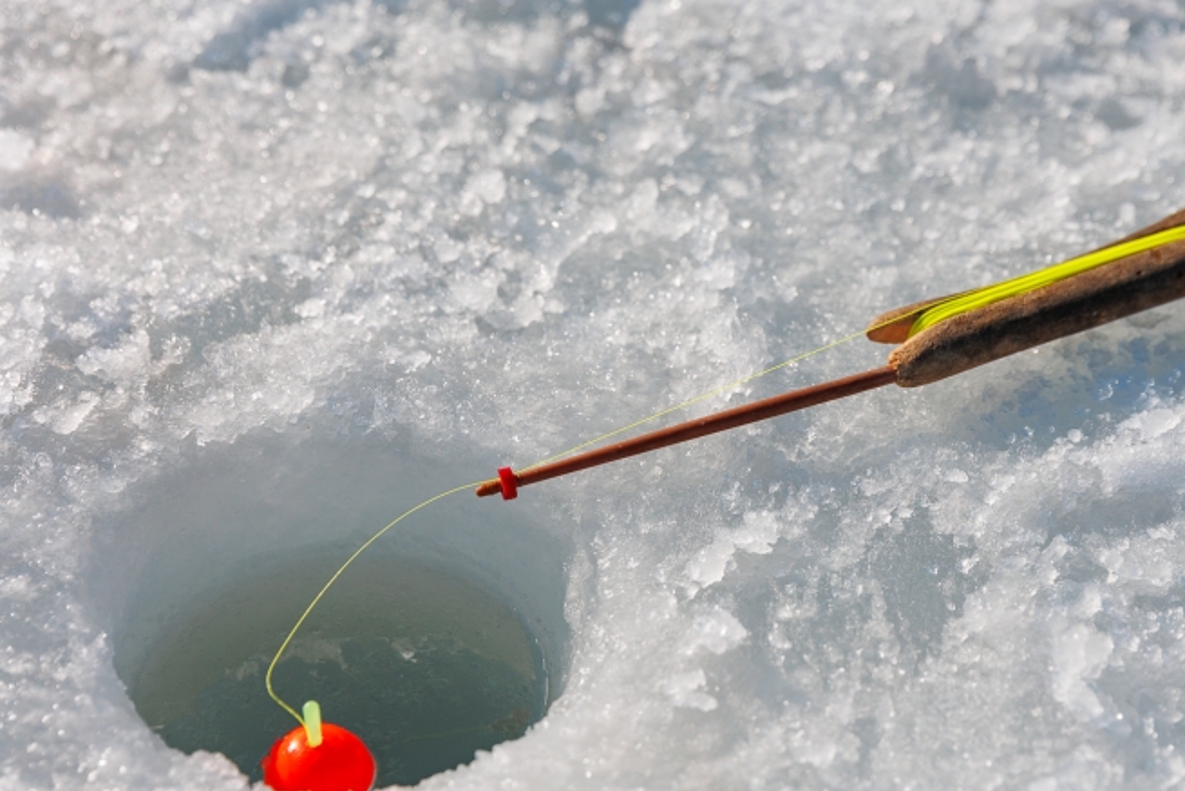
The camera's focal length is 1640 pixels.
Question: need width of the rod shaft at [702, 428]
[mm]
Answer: 6mm

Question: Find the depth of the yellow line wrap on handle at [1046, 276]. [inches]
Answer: 22.9in

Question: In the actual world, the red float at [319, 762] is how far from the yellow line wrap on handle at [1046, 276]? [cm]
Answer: 30.2cm

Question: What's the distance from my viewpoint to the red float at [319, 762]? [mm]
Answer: 539mm

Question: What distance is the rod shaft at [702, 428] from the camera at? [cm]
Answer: 56.0cm

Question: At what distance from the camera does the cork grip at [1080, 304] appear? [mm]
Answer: 567mm

